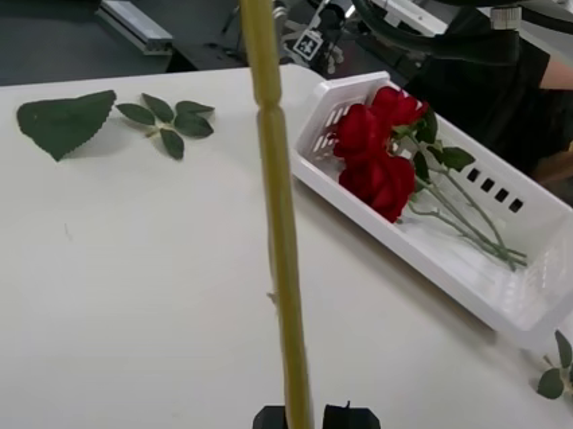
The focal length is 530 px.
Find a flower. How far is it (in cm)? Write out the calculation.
Position in the image: (386, 183)
Edge pixels: (363, 164), (408, 198)
Apparent size = √((408 − 363)² + (198 − 164)²) = 56 px
True size ≈ 6.7 cm
Distance from the camera = focal length × true size / apparent size = 530 × 6.7 / 56 = 63.4 cm
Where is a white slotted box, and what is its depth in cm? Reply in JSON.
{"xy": [558, 268], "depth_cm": 62.2}
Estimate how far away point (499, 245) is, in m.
0.751
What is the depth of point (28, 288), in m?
0.345
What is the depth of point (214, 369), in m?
0.366
